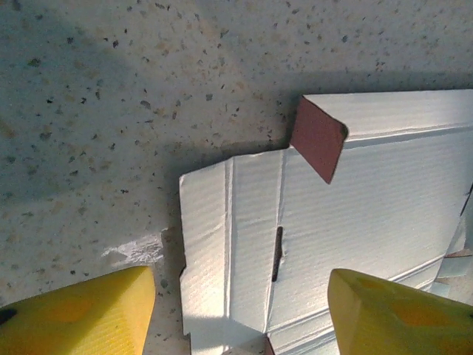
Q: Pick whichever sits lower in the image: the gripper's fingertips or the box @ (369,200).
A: the gripper's fingertips
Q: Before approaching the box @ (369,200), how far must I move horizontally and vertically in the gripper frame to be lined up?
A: right 3.4 inches, then down 1.1 inches
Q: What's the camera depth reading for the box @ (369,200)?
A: 7.5 inches
